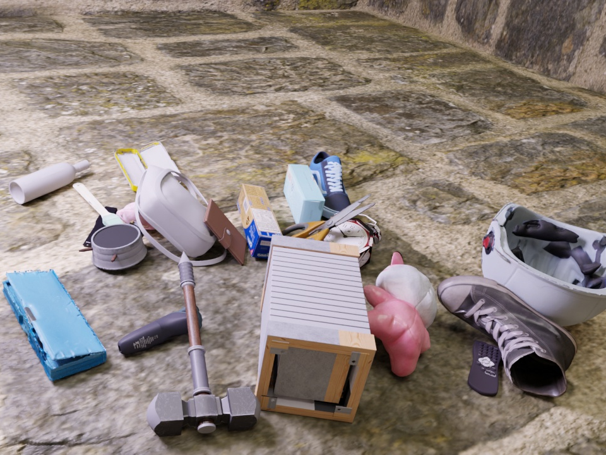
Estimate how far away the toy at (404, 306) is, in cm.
96.4
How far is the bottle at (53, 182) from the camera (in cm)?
128.3
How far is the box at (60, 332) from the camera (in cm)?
91.4
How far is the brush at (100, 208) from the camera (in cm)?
121.1
